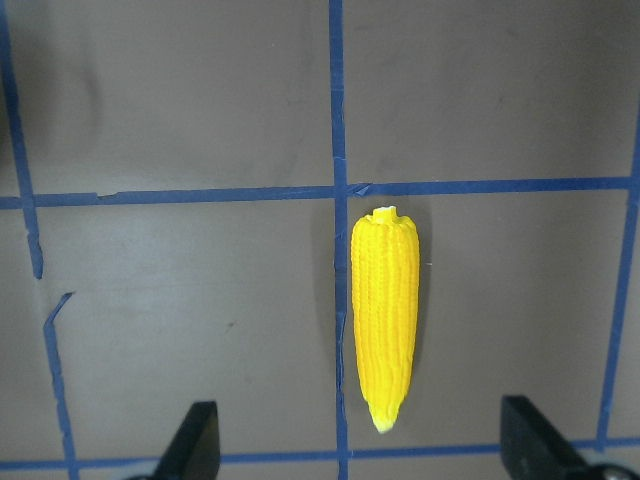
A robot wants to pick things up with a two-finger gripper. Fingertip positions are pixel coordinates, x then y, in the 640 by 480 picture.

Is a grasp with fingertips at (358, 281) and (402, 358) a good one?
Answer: No

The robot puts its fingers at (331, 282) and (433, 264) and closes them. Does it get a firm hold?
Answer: Yes

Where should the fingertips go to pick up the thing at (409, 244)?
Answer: [[339, 322], [424, 319]]

